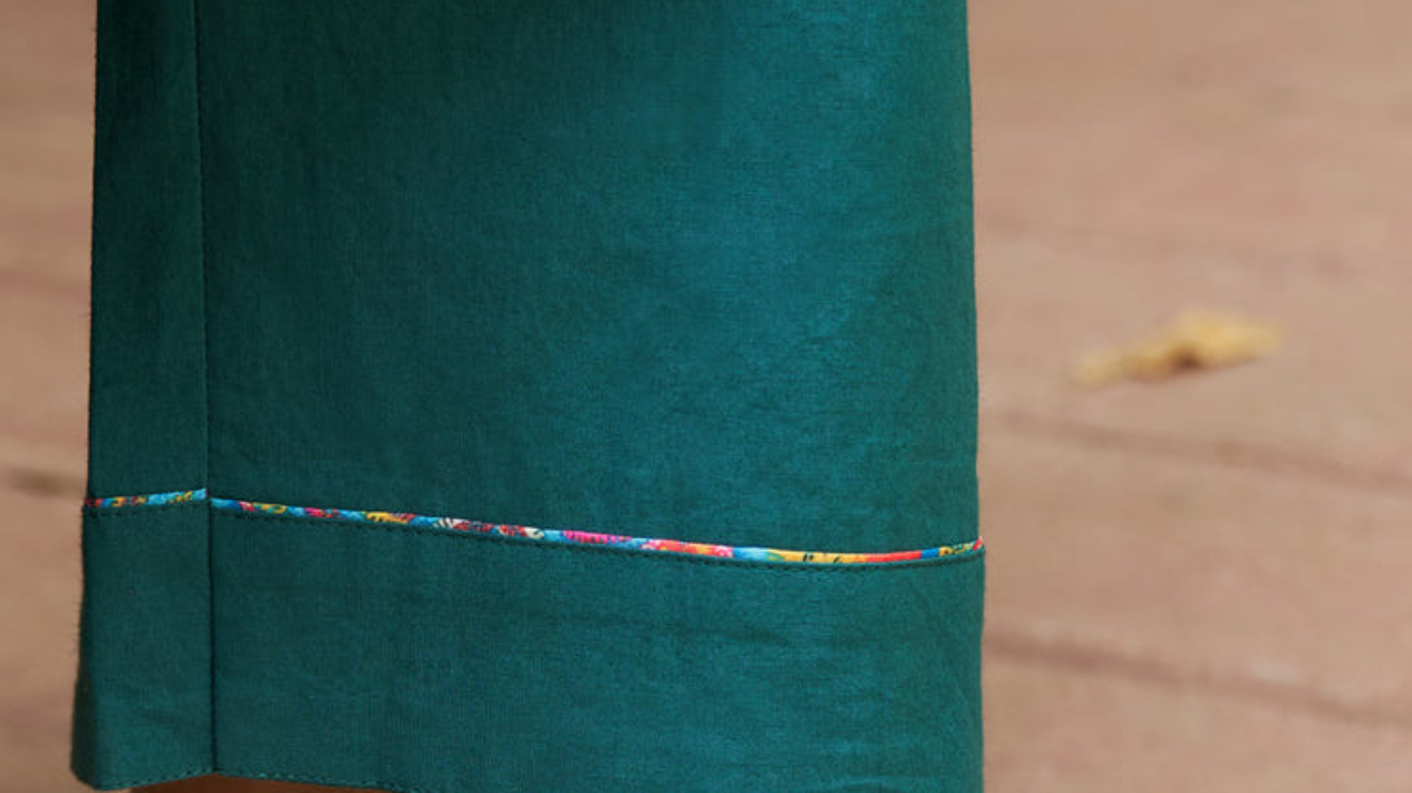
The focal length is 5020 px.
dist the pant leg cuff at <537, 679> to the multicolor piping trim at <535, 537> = 0.024 metres
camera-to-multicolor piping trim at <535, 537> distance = 0.845 metres
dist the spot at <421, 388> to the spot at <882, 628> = 0.087 metres
